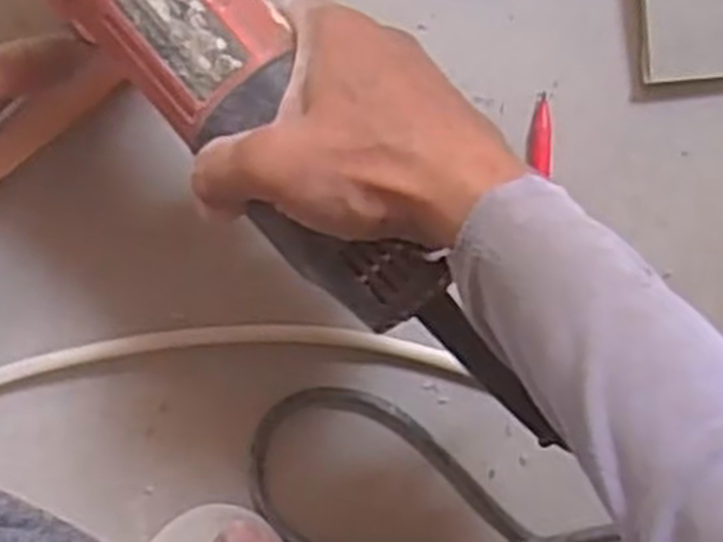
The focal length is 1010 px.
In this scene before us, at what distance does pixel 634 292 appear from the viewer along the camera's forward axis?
300 millimetres

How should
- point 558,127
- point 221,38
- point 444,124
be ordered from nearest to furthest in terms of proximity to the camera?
point 444,124
point 221,38
point 558,127

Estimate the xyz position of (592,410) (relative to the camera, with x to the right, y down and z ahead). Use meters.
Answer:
(0.068, 0.041, 0.291)

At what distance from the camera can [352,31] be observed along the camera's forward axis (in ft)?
1.19

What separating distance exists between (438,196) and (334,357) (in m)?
0.20

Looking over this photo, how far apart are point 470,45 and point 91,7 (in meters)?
0.18

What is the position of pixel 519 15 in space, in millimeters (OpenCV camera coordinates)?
(77, -124, 489)

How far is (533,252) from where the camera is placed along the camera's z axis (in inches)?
11.98

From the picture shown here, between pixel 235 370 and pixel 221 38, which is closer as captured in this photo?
pixel 221 38

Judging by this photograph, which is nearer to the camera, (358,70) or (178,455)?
(358,70)

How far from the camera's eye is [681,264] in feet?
1.57

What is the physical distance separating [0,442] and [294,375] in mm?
153

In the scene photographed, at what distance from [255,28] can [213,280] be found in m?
0.17

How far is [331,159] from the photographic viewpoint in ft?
1.10

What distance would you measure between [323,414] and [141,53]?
0.20m

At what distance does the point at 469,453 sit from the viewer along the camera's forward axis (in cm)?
50.2

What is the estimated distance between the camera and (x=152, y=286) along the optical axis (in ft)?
1.72

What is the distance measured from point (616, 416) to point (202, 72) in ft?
0.64

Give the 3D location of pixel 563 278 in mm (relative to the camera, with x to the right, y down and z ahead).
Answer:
(61, 2, 298)

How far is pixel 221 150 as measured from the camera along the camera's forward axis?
1.161ft

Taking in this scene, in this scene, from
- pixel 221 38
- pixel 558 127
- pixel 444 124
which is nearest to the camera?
pixel 444 124

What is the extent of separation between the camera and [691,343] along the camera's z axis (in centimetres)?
28.9

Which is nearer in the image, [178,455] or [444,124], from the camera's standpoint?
[444,124]
